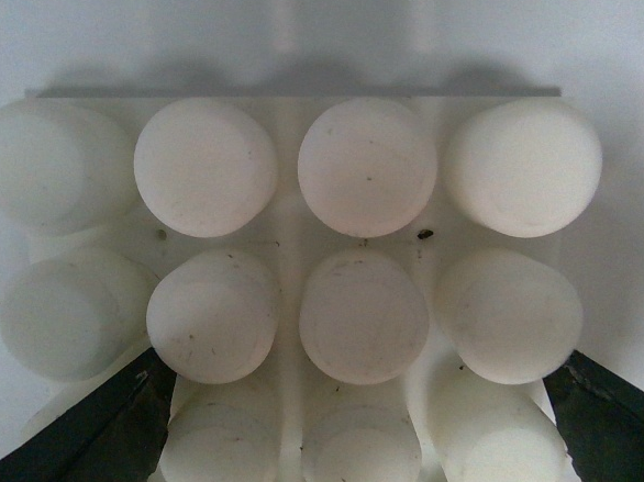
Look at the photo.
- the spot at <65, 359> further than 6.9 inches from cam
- no
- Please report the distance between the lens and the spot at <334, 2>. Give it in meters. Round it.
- 0.10 meters
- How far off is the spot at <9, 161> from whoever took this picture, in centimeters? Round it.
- 8 centimeters
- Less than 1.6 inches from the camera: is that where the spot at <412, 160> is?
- no
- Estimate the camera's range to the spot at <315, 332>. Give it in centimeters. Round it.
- 8 centimeters
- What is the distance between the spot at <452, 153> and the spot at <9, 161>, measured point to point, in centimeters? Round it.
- 8 centimeters
